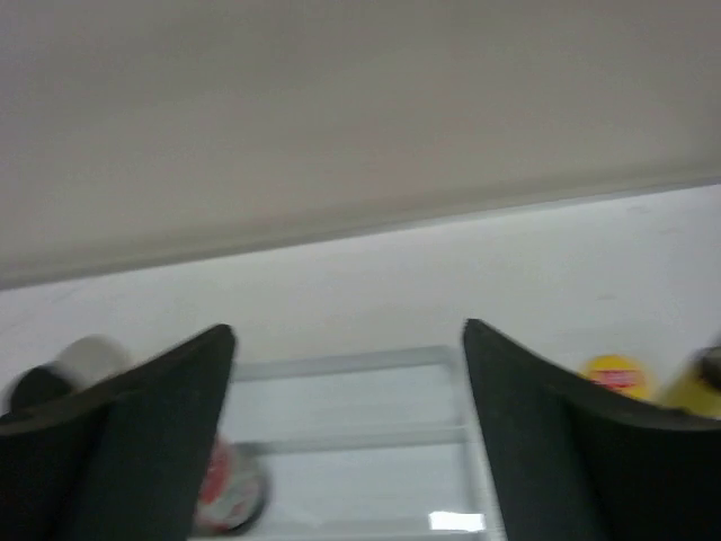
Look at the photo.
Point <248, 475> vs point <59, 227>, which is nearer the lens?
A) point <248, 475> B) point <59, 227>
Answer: A
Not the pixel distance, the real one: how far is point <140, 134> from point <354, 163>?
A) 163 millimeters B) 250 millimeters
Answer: B
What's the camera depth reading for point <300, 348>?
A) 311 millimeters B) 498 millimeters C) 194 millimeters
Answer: B
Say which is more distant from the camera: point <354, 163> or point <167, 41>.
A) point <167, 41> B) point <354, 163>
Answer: B
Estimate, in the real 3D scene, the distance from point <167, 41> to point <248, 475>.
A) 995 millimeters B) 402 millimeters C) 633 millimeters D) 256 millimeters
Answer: B
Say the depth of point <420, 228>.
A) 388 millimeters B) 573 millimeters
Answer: B
